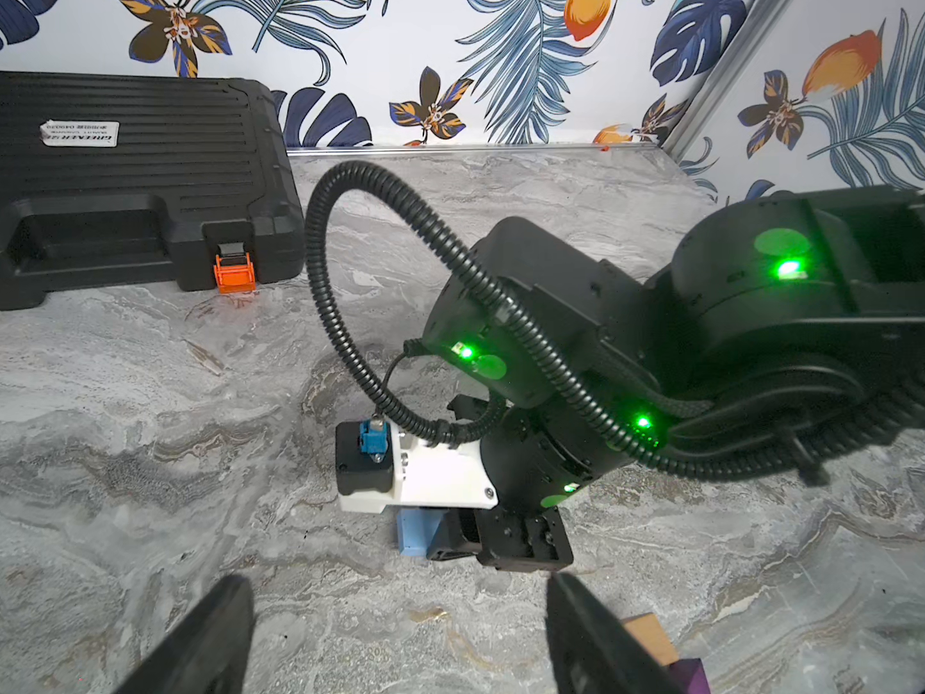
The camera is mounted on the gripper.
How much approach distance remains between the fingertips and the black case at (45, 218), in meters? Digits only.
0.322
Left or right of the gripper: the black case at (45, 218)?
left
